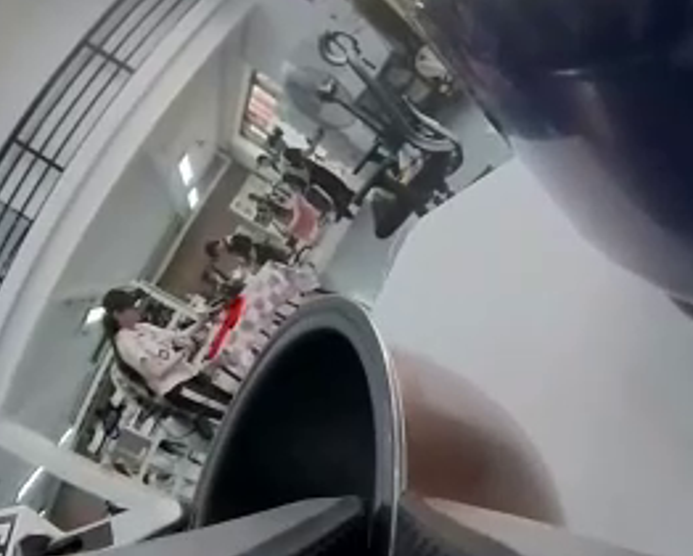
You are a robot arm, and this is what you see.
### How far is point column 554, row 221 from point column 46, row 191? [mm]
about 5062 millimetres

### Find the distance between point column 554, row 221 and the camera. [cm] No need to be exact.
about 35 centimetres

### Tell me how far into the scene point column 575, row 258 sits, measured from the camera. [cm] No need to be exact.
about 30 centimetres

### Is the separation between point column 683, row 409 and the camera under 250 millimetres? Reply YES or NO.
YES

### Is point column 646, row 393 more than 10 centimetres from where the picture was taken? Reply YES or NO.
YES

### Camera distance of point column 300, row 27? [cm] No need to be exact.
about 429 centimetres

